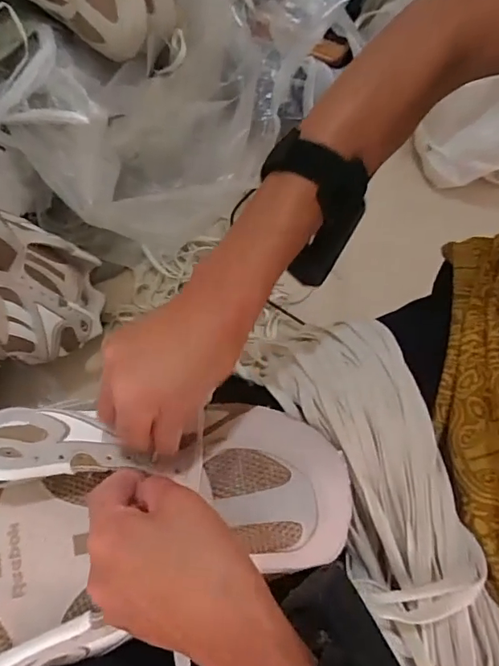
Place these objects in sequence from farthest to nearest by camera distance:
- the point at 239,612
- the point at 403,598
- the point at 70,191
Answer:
the point at 70,191 → the point at 403,598 → the point at 239,612

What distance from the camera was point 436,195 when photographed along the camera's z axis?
0.789 m

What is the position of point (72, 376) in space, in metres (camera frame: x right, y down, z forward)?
(-0.257, 0.061, 0.675)

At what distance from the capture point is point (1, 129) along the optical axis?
0.553 m

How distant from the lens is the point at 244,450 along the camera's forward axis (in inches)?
12.16

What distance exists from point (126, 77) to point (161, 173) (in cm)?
12.8

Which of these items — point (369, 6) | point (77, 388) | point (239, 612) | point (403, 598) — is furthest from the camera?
point (369, 6)

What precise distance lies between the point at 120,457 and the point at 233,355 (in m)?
0.094

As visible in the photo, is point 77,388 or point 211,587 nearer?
point 211,587

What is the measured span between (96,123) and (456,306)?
0.413 meters

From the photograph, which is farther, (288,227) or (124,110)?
(124,110)

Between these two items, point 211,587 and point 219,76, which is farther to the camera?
point 219,76

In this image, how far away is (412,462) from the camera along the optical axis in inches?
12.83

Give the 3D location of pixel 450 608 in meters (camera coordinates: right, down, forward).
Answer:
(0.111, 0.155, 0.299)

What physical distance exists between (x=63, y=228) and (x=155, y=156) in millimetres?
187

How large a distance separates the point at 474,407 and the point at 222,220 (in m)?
0.498

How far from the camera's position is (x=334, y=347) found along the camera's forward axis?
0.358 meters

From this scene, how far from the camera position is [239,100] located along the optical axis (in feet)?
1.918

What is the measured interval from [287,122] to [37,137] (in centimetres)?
35.9

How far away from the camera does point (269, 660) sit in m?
0.191

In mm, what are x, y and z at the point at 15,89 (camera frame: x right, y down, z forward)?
(-278, -288, 530)

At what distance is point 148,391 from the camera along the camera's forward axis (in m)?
0.251

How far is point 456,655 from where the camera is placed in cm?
30.8
